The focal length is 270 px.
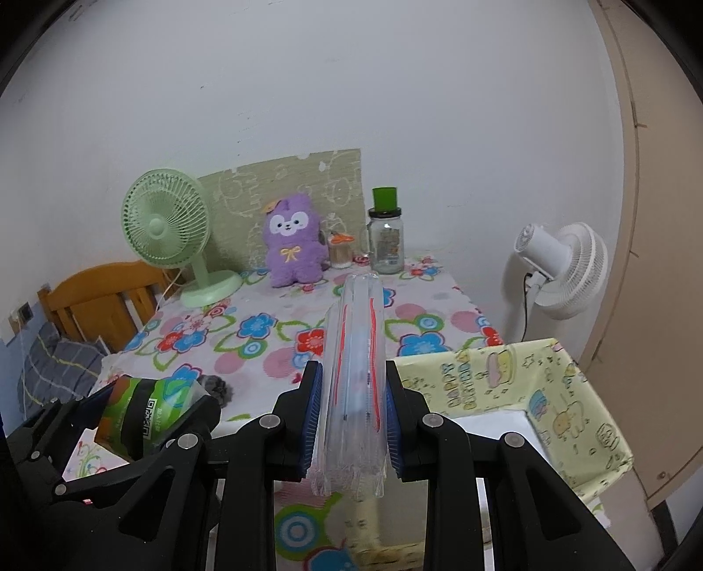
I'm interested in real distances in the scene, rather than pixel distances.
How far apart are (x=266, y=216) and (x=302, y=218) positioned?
5.20 inches

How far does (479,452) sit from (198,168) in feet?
2.533

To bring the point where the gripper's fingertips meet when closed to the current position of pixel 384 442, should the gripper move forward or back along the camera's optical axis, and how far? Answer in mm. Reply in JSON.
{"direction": "back", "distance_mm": 38}

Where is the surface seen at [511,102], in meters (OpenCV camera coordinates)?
(0.456, -0.559, 0.502)

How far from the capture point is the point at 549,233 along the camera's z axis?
696mm

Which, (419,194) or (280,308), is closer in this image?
(280,308)

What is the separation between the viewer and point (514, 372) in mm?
212

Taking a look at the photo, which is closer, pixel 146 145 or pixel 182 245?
pixel 182 245

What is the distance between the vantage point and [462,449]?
62 mm

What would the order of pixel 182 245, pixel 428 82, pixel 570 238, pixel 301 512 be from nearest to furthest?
pixel 301 512 → pixel 182 245 → pixel 428 82 → pixel 570 238

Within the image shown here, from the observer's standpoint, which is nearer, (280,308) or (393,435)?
(393,435)

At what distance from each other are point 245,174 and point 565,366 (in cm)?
72.1

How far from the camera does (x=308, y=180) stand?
61.6 centimetres

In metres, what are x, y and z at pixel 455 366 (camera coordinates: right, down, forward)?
(0.089, 0.055, 0.211)

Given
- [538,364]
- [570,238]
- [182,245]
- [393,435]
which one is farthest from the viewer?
[570,238]

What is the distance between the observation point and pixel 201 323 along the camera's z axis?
0.488 meters

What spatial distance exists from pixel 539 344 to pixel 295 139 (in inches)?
25.19

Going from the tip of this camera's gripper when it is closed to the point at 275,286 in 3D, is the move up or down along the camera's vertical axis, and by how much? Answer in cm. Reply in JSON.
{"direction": "up", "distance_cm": 6.9}

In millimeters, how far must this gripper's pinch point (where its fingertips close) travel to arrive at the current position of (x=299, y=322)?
340

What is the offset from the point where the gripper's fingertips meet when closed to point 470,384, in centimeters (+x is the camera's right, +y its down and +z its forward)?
(10.8, 3.8, 9.0)

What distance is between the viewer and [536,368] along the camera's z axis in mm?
212

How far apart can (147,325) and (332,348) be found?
0.600m

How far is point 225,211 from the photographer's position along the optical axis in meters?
0.634

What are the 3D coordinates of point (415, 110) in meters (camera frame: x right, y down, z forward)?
(0.165, -0.473, 0.535)

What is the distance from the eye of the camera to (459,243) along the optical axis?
710mm

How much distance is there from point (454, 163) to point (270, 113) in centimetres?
48.1

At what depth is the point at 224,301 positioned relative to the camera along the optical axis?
1.857 feet
